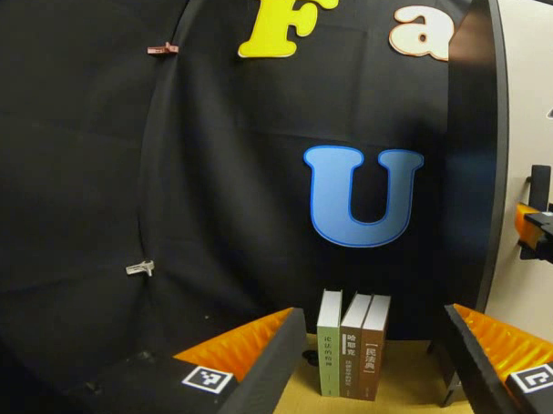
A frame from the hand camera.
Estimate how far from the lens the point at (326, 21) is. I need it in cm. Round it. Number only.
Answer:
69
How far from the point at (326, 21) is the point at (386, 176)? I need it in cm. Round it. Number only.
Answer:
56
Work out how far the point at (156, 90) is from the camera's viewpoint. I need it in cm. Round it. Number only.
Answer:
71
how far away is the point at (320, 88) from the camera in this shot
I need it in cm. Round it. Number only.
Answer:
73
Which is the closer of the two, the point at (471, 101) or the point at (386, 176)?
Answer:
point at (471, 101)
